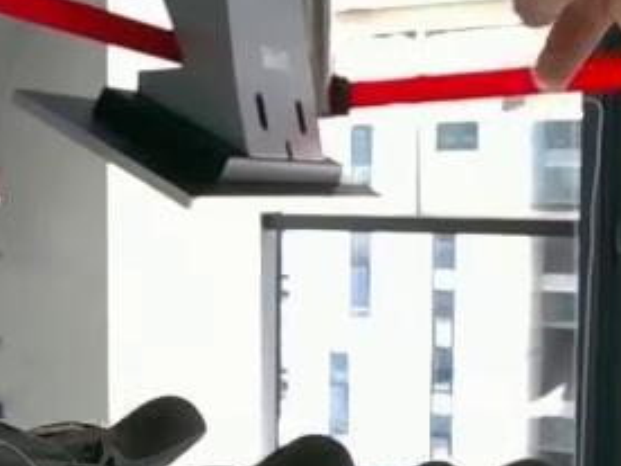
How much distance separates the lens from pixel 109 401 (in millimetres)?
2930

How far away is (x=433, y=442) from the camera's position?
373.0 cm

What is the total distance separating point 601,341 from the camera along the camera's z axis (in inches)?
128.71

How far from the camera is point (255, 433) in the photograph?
145.45 inches

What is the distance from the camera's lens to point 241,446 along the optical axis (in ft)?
11.824
